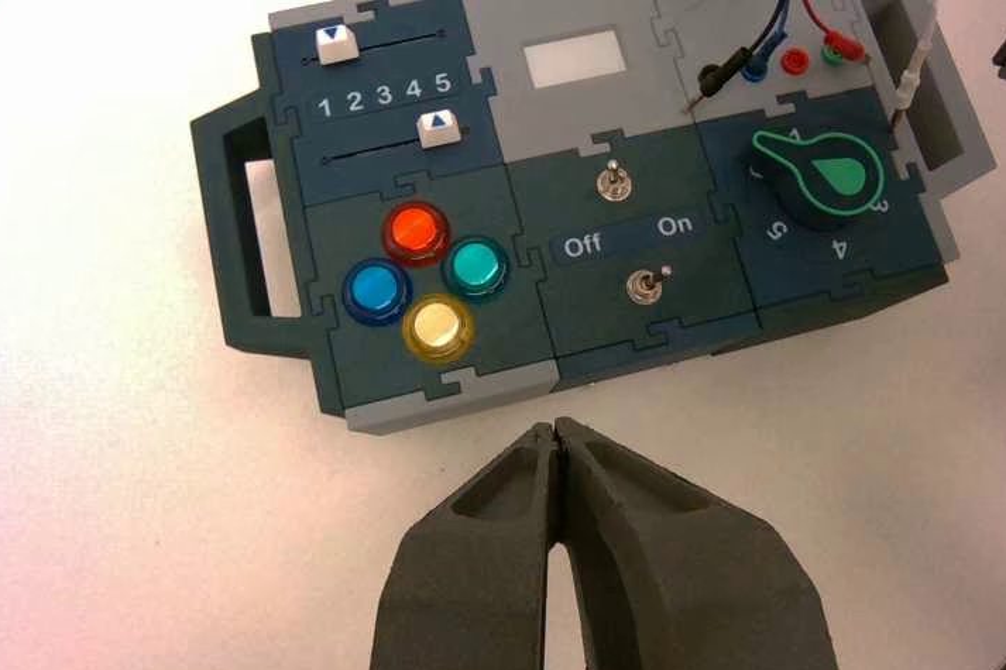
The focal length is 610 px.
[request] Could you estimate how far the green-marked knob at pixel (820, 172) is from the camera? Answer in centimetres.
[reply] 28.1 centimetres
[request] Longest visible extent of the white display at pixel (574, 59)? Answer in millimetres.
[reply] 49 millimetres
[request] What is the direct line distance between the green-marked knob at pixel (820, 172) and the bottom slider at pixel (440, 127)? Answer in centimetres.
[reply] 17.7 centimetres
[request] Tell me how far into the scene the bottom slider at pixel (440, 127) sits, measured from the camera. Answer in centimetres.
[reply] 28.5 centimetres
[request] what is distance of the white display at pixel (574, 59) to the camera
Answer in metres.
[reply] 0.310 metres
